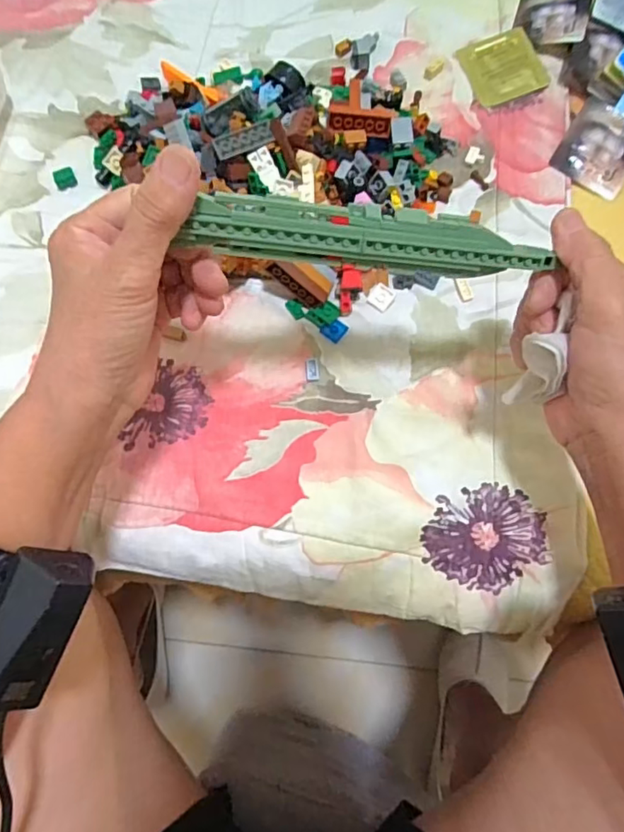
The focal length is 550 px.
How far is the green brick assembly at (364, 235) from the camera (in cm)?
27.6
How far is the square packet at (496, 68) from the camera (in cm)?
47.1
